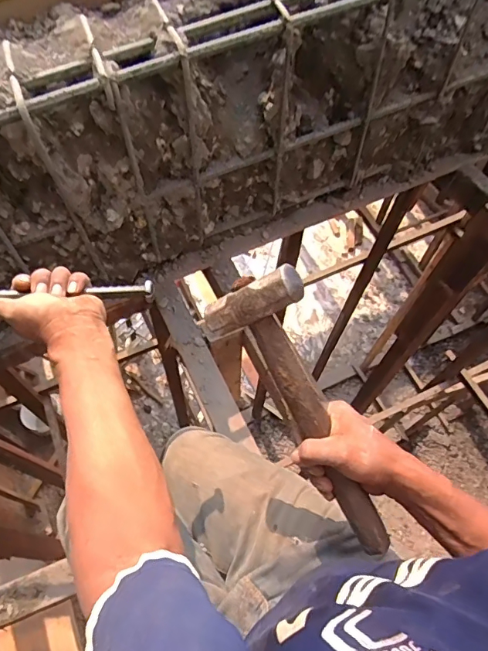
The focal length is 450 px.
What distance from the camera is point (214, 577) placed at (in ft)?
1.790

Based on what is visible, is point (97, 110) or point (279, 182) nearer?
point (97, 110)

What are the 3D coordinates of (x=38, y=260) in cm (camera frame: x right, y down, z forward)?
(-33.0, -9.8, 68.8)

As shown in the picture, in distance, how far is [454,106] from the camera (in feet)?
2.860

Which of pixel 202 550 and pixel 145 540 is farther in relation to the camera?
pixel 202 550

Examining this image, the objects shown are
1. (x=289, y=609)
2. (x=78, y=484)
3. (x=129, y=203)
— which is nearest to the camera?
(x=78, y=484)

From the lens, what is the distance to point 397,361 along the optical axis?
4.361 feet

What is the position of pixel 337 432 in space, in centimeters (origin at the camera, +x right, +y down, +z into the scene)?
(9.0, 11.0, 44.8)

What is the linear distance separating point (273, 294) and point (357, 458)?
0.173 metres

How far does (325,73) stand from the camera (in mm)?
735

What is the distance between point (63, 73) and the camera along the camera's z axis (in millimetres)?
550

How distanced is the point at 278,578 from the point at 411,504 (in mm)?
172

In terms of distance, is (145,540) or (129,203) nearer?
(145,540)

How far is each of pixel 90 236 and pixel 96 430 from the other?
1.367 feet

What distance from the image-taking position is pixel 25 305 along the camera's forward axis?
41.8 centimetres

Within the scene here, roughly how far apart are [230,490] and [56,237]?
45.6 cm

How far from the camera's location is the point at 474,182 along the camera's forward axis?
0.977 metres

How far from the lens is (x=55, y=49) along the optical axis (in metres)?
0.568

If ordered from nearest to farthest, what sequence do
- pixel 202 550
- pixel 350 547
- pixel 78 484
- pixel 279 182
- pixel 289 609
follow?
pixel 78 484
pixel 289 609
pixel 350 547
pixel 202 550
pixel 279 182

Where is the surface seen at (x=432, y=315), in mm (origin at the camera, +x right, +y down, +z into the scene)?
(459, -14, 1165)

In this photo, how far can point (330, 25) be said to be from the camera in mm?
694

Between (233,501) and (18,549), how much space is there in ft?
3.114

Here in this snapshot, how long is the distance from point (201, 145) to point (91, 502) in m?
0.535
